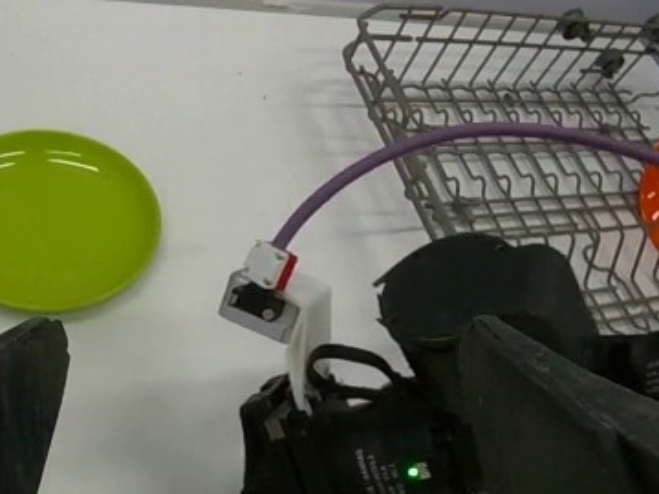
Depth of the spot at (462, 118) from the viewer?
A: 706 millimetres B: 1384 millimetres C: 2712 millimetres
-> A
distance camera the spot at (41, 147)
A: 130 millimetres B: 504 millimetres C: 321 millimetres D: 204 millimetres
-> B
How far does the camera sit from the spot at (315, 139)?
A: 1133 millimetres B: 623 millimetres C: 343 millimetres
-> B
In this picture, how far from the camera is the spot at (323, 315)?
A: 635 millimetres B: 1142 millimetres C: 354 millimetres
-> C
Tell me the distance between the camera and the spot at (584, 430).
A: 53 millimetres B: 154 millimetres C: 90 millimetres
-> C
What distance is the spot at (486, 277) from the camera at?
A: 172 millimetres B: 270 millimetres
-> B
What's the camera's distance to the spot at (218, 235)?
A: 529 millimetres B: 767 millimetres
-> A
